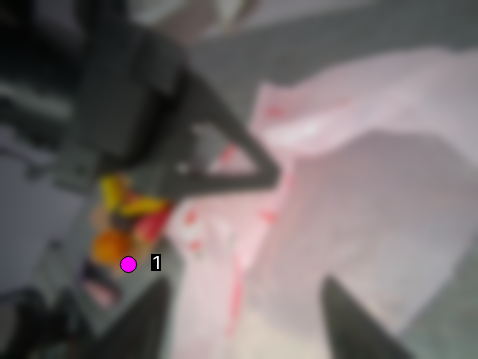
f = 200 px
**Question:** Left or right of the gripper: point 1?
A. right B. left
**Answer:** B

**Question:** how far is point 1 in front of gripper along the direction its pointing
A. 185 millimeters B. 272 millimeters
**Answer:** A

